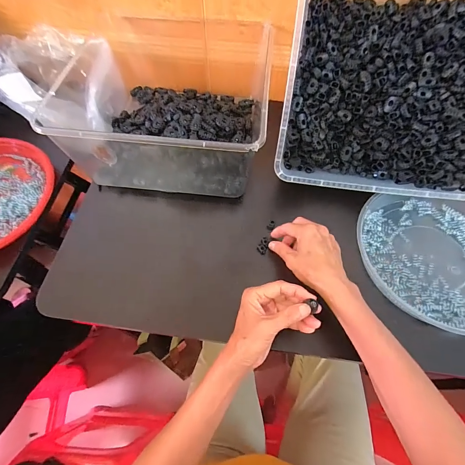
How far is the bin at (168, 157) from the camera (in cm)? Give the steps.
Endpoints: (34, 122), (268, 122)
Physical size ≈ 40.5 cm
Size in the image = 268 - 34 = 234 px
Focal length ≈ 280 px
Depth = focal length · physical size / size in the image = 280 · 40.5 / 234 = 48.5 cm
